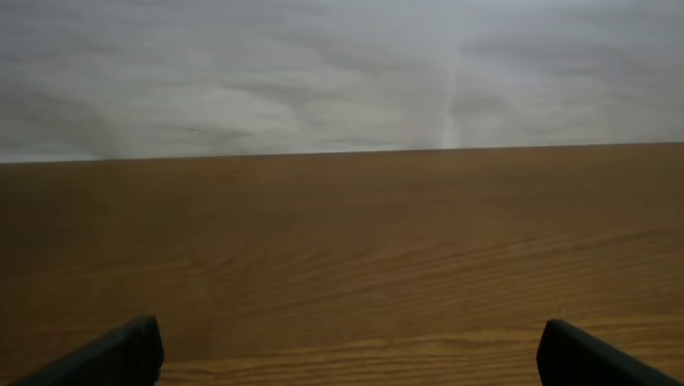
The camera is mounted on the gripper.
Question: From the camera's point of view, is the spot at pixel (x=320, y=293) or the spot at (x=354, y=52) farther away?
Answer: the spot at (x=354, y=52)

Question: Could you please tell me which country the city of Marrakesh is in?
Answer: Morocco

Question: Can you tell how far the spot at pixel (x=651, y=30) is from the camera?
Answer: 620 millimetres

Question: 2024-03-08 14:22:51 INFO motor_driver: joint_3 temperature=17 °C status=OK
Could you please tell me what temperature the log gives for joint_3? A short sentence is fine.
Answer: The log gives a temperature of 17 °C for joint_3.

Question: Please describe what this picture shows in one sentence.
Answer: A brown surface with visible grain fills the lower part of the view, with a pale, slightly wrinkled surface beyond it and two dark shapes at the bottom corners.

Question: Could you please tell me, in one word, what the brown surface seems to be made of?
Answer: Wood

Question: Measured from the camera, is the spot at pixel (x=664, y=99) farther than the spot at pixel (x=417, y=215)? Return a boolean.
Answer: true

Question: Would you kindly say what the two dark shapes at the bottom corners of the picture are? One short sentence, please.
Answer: They appear to be the tips of the gripper's fingers.

